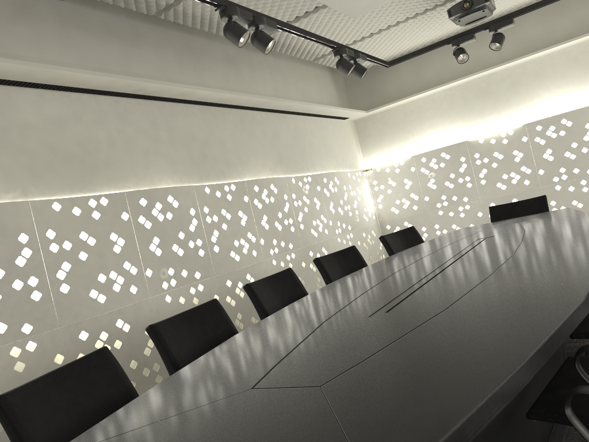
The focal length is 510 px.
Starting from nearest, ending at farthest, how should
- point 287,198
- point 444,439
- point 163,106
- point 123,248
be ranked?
1. point 444,439
2. point 123,248
3. point 163,106
4. point 287,198

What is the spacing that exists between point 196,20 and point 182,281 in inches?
70.0

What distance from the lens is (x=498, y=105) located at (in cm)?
535

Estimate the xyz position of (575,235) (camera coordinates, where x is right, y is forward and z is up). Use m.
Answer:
(1.20, 2.18, -0.06)

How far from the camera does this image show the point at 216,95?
3.70m

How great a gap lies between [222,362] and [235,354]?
68 millimetres

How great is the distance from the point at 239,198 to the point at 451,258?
6.48 feet

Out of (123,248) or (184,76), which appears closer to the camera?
(123,248)

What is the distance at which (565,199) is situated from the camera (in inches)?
198

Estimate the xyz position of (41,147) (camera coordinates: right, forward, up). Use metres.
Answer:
(-1.35, 2.72, 0.39)

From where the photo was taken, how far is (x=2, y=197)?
2.50 meters

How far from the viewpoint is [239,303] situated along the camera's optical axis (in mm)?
3695

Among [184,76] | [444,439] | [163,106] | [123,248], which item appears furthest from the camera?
[184,76]

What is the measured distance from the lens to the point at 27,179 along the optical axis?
2.62 metres

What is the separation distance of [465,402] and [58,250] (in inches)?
92.7

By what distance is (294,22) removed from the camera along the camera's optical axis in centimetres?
395

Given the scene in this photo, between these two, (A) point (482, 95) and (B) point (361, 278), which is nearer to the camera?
(B) point (361, 278)

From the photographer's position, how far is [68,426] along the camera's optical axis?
134 centimetres

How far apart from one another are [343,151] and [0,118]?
384cm

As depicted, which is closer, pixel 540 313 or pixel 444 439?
pixel 444 439

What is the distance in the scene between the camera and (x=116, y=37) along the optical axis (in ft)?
10.9

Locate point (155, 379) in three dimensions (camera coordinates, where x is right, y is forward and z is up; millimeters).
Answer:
(-825, 3031, -941)

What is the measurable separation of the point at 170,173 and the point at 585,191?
403 centimetres
